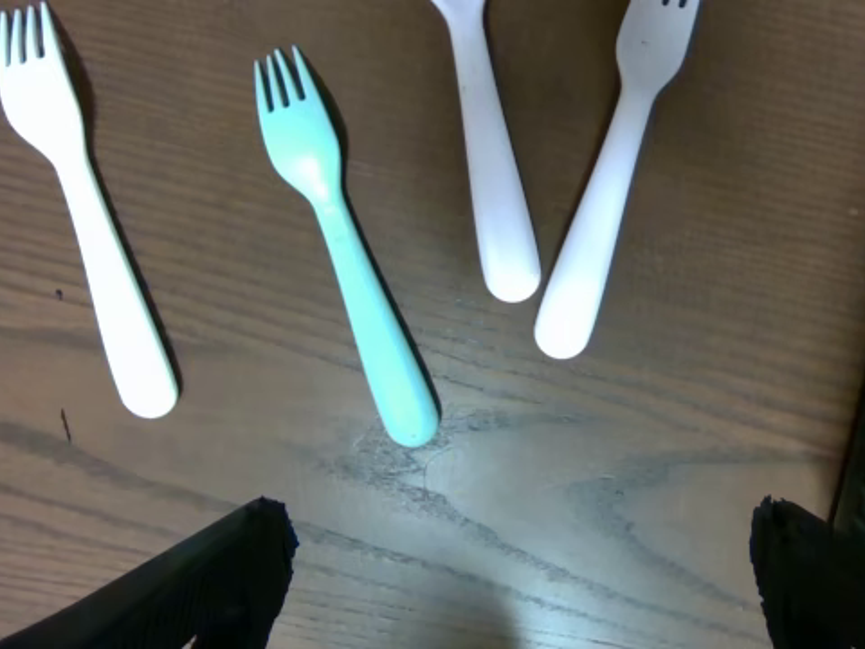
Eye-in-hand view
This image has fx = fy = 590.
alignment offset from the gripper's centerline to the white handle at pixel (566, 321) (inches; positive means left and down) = [-0.8, 1.1]
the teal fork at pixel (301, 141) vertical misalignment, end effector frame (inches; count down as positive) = -1.5
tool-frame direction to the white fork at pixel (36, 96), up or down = up
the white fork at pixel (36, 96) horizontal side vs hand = left
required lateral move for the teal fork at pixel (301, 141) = left
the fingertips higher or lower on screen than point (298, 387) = lower
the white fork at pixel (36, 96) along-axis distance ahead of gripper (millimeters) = 156
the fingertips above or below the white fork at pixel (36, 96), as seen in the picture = below
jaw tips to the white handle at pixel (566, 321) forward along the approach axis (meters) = 0.135
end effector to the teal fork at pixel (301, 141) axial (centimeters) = 15.0
